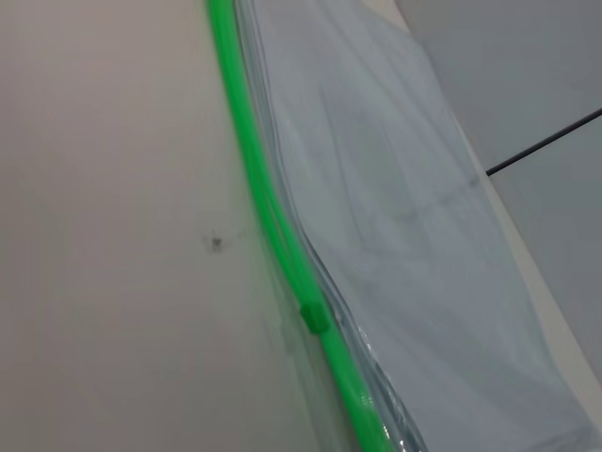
Distance of pixel [145, 388] from the lens? Roughly is fine. Answer: 7 inches
How far away from the viewer does pixel [57, 320] sit? Roughly is fine. Answer: 6 inches
Compute the depth of pixel [120, 70] in camera coordinates. Roughly is fine. Answer: 9 inches
Who's closer to the camera, pixel [153, 136] or pixel [522, 161]? Answer: pixel [153, 136]
depth from camera for pixel [50, 198]
Roughly is fine. Answer: 7 inches
How far into the scene is pixel [555, 301], counting from the camera? Roughly is fine. Answer: 17 inches
